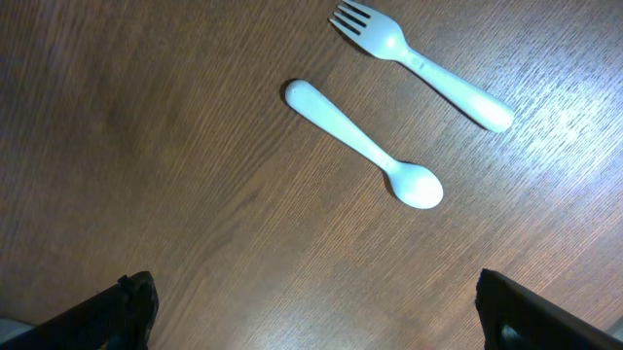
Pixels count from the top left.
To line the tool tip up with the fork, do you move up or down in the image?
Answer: Up
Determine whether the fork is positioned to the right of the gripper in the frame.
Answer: Yep
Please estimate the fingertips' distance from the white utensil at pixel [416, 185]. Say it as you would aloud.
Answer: Nineteen centimetres
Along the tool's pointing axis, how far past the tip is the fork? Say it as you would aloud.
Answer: Seventeen centimetres
